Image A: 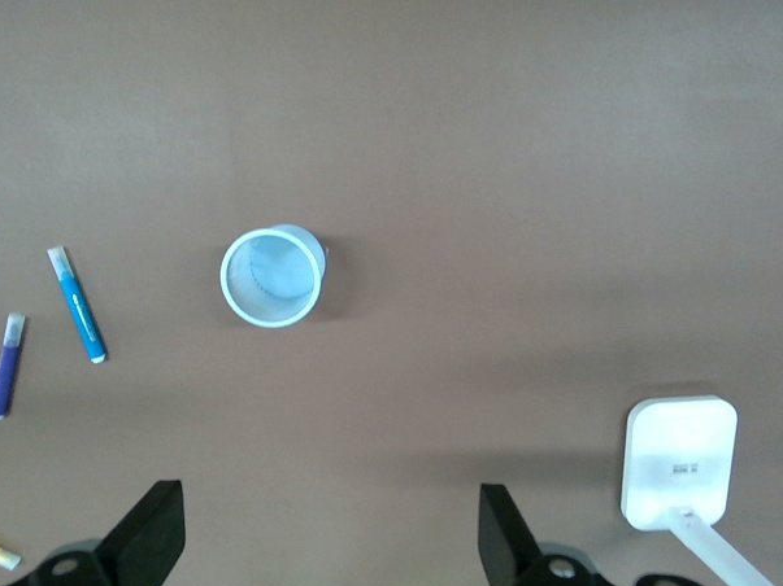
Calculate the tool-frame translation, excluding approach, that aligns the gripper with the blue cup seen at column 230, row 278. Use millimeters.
left: 116 and up: 57
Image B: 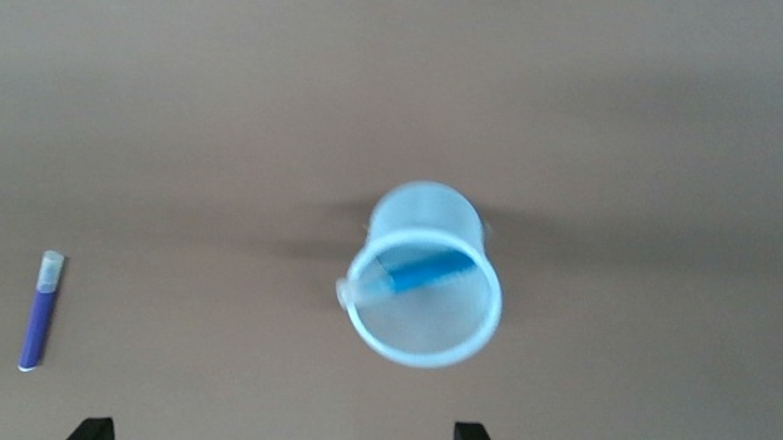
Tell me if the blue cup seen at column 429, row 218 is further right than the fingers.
Yes
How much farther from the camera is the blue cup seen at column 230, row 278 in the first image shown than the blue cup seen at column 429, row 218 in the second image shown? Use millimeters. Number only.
114
